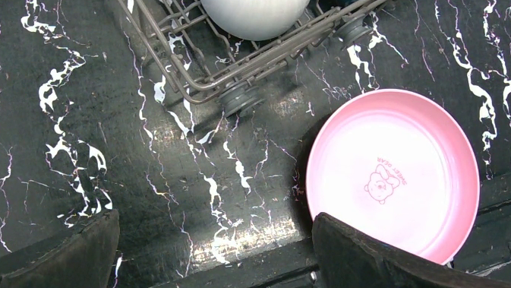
Q1. If the gripper's fingertips can travel only 50 cm, is the pink plate near (x=392, y=172) within reach?
A1. yes

Q2. Is the white bowl near (x=255, y=17) left or right of the fingertips from this viewpoint?
A2. right

Q3. Going by the picture alone, is the pink plate near (x=392, y=172) up or down from the white bowl near (x=255, y=17)? One word.
A3. down

